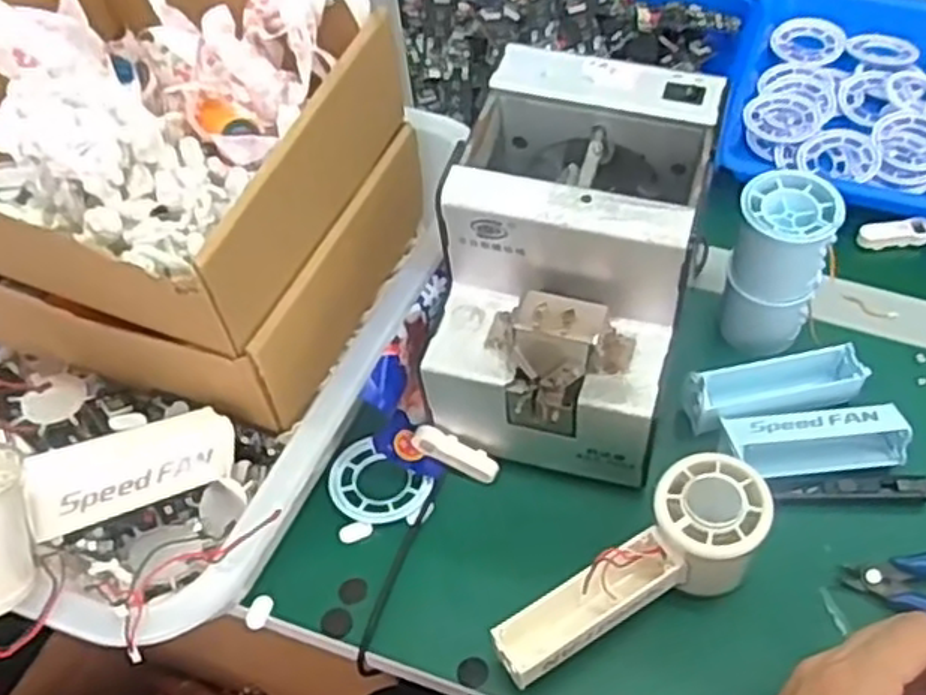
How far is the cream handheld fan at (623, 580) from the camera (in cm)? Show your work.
Edges: (518, 688), (756, 471)
Real span ≈ 16.2 cm
Span in pixels = √((756 - 518)² + (688 - 471)²) = 322 px
Focal length ≈ 890 px
Depth = focal length · real span / span in pixels = 890 · 16.2 / 322 = 44.8 cm
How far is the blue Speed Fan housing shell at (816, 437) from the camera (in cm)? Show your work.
Edges: (719, 448), (911, 429)
Real span ≈ 11.0 cm
Span in pixels = √((911 - 719)² + (448 - 429)²) = 193 px
Depth = focal length · real span / span in pixels = 890 · 11.0 / 193 = 50.7 cm
